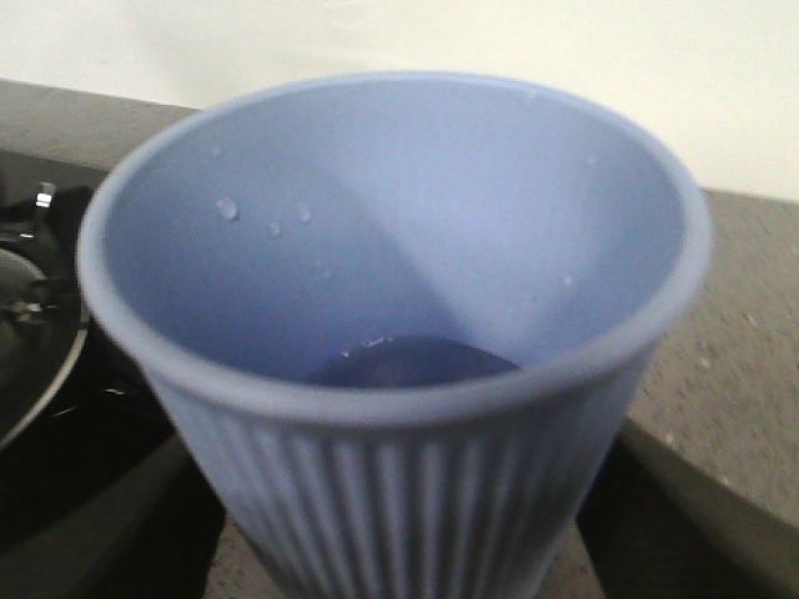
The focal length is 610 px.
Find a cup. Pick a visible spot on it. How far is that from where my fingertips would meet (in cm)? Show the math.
Where the fingertips would meet: at (407, 452), depth ~ 11.7 cm
Cup: at (306, 221), depth ~ 13.6 cm
Ahead = object depth - fingertip depth = 13.6 - 11.7 = 1.9 cm
Right of the fingertips ~ -2.2 cm
Down from the fingertips ~ -4.6 cm
Total distance = sqrt(ahead**2 + right**2 + down**2) = sqrt(1.9**2 + (-2.2)**2 + (-4.6)**2) = 5.4 cm
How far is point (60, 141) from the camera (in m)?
0.41
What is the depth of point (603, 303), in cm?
10.8
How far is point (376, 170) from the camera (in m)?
0.14
